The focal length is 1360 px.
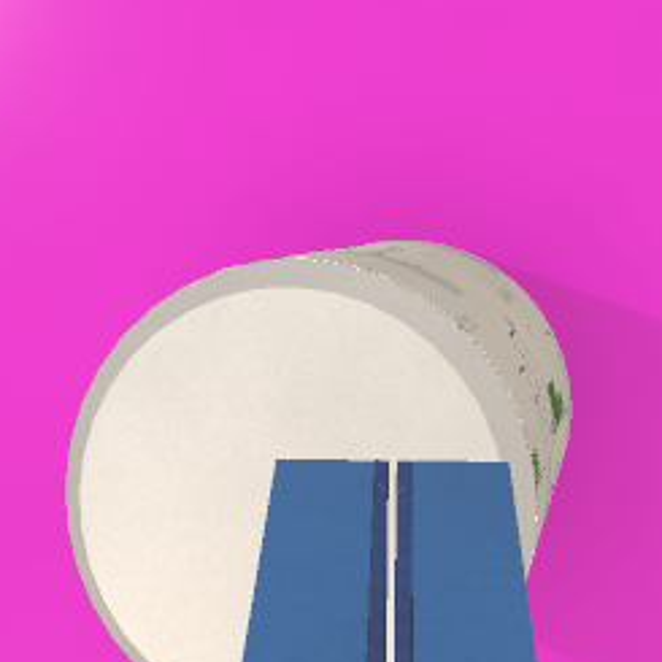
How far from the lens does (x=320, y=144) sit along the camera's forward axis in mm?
314

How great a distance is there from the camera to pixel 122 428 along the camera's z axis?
8.38 inches

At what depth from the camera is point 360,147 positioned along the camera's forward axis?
312mm

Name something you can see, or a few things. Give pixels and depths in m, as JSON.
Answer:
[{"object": "can", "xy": [293, 393], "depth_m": 0.206}]

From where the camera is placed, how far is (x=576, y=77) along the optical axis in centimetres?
29.9

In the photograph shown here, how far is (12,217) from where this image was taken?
332 millimetres

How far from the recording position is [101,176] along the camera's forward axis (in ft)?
1.07
